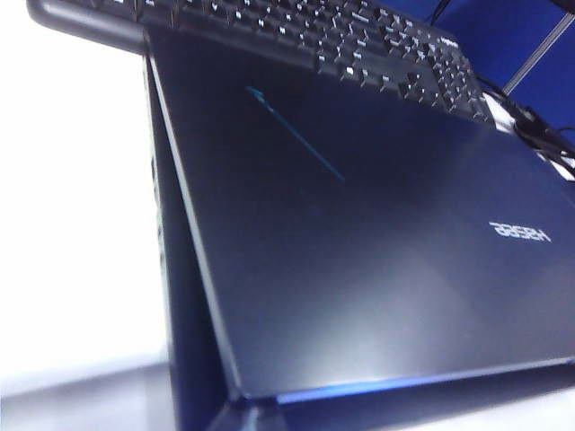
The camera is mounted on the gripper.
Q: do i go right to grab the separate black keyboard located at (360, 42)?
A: Yes.
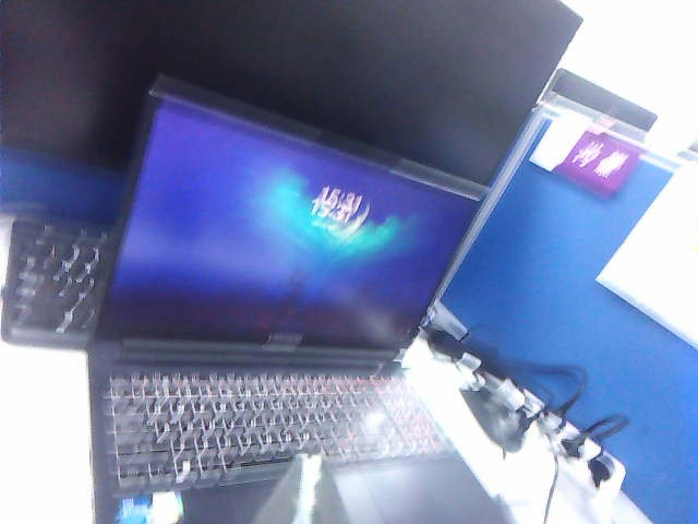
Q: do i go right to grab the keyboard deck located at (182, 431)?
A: No.
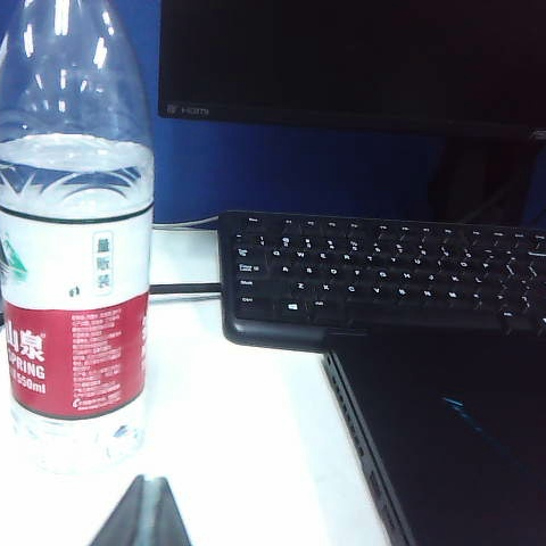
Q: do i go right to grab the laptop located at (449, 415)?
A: Yes.
